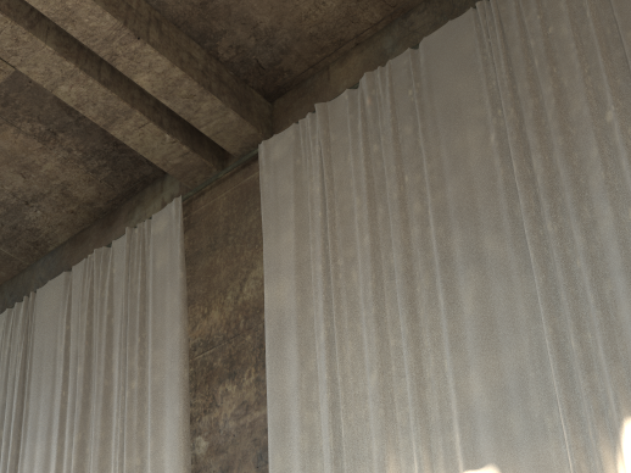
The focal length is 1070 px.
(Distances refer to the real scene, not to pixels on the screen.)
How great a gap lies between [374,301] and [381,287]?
0.65 feet

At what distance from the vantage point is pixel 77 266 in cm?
1222

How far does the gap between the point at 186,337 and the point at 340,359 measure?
218 cm

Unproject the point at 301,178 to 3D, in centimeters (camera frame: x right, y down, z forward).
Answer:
(-14, -53, 1029)

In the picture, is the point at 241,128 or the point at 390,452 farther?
the point at 241,128

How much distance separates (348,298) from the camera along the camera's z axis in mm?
9083

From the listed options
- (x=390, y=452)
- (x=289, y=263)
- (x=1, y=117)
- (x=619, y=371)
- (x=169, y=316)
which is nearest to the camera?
(x=619, y=371)

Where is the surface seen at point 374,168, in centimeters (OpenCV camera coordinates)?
(51, -58, 967)

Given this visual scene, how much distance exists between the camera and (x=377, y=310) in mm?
8755

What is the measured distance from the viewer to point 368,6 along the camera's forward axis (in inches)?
417

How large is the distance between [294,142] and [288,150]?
0.32ft

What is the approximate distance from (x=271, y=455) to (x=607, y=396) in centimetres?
289

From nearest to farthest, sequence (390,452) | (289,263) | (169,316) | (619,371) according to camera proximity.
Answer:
(619,371), (390,452), (289,263), (169,316)

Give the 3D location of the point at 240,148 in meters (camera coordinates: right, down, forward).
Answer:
(-0.77, -0.89, 11.16)

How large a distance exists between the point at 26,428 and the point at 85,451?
1213 mm

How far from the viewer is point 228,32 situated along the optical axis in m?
10.7

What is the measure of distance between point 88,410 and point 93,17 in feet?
12.8

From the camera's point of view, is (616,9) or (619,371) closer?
(619,371)

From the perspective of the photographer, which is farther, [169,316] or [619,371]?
[169,316]

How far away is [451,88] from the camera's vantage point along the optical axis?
31.1ft

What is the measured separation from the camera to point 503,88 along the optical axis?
903 centimetres

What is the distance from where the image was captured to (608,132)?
27.0 ft

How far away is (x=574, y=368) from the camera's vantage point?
7412 mm
